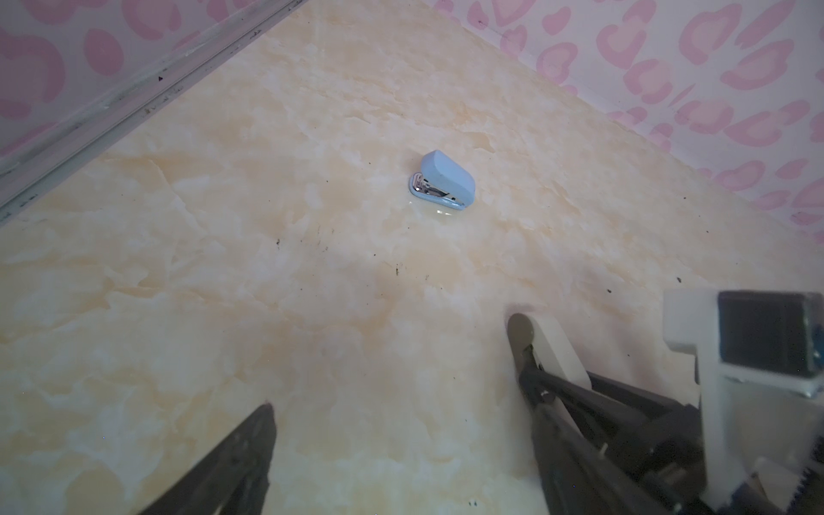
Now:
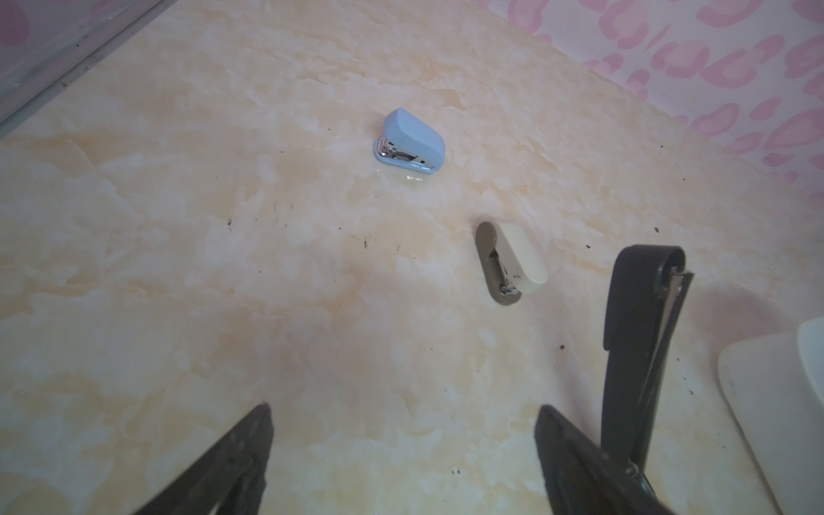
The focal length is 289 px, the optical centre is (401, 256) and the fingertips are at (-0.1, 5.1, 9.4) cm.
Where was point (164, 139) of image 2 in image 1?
[228, 164]
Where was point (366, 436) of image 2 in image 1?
[389, 456]
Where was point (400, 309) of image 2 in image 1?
[426, 336]
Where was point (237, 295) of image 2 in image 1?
[280, 308]
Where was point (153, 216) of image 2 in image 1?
[214, 232]
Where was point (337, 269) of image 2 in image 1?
[370, 292]
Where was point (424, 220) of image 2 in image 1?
[452, 253]
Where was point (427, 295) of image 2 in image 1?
[452, 325]
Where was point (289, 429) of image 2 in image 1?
[318, 441]
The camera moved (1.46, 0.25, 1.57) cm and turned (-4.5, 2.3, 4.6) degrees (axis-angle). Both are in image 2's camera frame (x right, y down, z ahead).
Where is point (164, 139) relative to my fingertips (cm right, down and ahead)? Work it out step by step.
Same point in image 1: (228, 164)
Lens distortion: small
Without the rotation = (228, 164) rotated by (4.5, -2.3, -4.6) degrees = (199, 151)
Disparity in x = 199 - 164 = 35 px
Pixels from centre = 199 - 401 = -202 px
Depth = (focal length * move right - pixels from centre * move ahead) / disparity = (289 * 1.46 - (-202) * 1.57) / 35 = (421.94 - (-317.14)) / 35 = 739.08 / 35 = 21.1 cm
Right of the camera ~ -17.4 cm
Down from the camera ~ -8.1 cm
From the fingertips = (right, down, depth) - fingertips = (-17.4, -8.1, 21.1) - (-0.1, 5.1, 9.4) = (-17.3, -13.2, 11.7) cm
Is that point where the fingertips would close? no
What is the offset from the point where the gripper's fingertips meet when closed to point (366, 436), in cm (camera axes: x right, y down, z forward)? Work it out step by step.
Same point in image 1: (389, 456)
Lens distortion: small, but non-square pixels can throw off triangulation
Depth ~ 17.6 cm
Right of the camera ~ -2.1 cm
Down from the camera ~ 10.3 cm
From the fingertips = (right, down, depth) - fingertips = (-2.1, 10.3, 17.6) - (-0.1, 5.1, 9.4) = (-2.0, 5.2, 8.2) cm
Is that point where the fingertips would close? no
